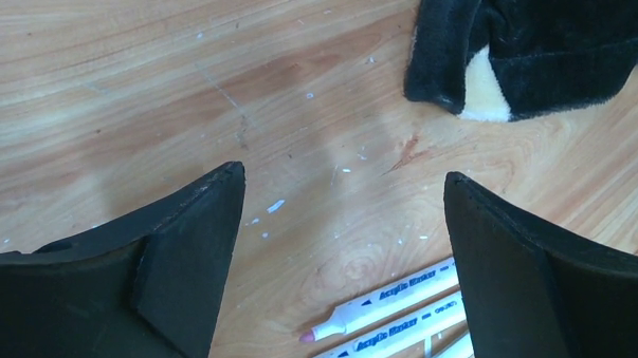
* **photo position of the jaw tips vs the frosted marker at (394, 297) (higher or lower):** Higher.
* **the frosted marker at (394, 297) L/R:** Right.
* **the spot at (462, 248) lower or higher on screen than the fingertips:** Lower.
